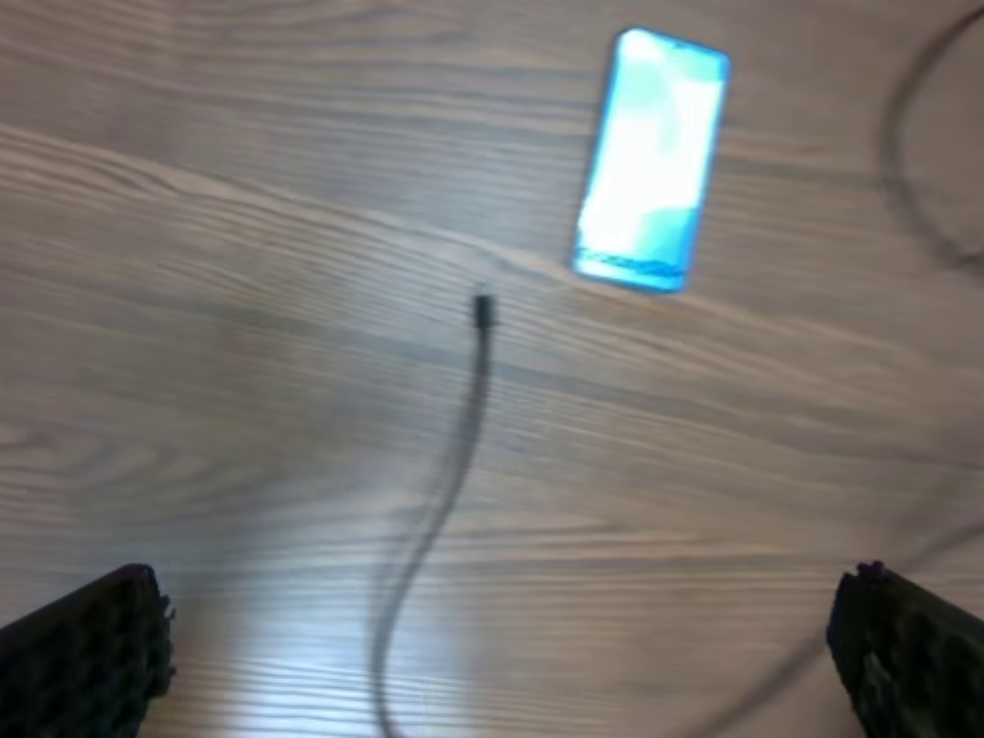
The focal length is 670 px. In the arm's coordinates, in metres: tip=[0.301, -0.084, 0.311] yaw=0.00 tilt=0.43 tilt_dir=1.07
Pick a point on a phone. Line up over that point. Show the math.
Phone: pixel (638, 222)
Spot straight below the gripper: (373, 382)
Error right in the image ≈ 0.165 m
Error up in the image ≈ 0.102 m
Image right, in the arm's axes = (cos(yaw), sin(yaw)) = (cos(0.00), sin(0.00)) = (1.000, 0.000)
Image up, in the arm's axes = (-sin(yaw), cos(yaw)) = (0.000, 1.000)
Move = error right × image right + error up × image up = 0.165 × (1.000, 0.000) + 0.102 × (0.000, 1.000) = (0.165, 0.102) m
New position = tip + move = (0.301, -0.084) + (0.165, 0.102) = (0.466, 0.018) m
Distance to move = √(0.165² + 0.102²) = 0.194 m
Lined up already (within 0.02 m)? 0.194 ≥ 0.02, so no
